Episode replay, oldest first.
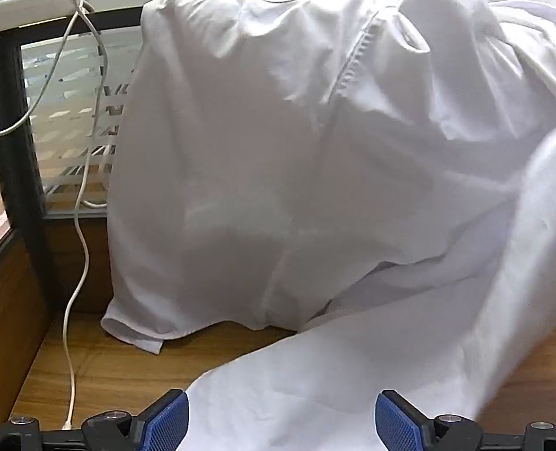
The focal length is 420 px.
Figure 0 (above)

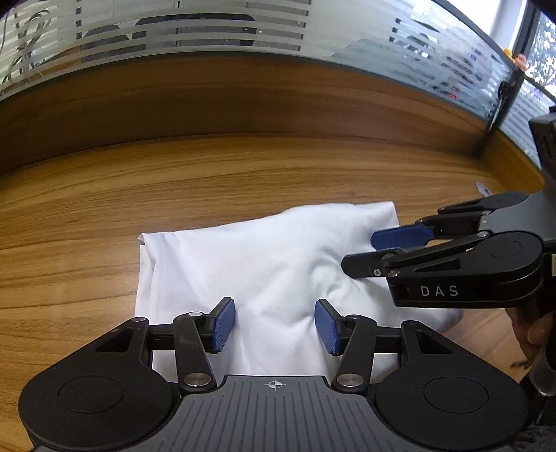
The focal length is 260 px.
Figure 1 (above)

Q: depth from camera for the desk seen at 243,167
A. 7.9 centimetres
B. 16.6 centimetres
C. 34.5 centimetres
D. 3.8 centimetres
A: C.
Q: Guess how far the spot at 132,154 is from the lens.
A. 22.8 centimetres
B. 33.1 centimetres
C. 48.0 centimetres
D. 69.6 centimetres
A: B.
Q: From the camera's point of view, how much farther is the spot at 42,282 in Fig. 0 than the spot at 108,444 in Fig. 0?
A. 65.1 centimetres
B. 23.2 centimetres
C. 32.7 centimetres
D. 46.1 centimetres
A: C.
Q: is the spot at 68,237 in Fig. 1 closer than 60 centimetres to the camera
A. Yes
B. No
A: A.
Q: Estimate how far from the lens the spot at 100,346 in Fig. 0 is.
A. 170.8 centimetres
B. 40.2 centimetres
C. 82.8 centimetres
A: B.
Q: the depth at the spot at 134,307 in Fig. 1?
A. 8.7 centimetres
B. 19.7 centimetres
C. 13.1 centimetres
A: B.
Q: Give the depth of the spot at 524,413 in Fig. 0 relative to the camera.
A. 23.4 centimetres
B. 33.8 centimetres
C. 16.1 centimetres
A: B.
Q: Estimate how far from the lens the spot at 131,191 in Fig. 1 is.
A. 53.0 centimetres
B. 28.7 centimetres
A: B.
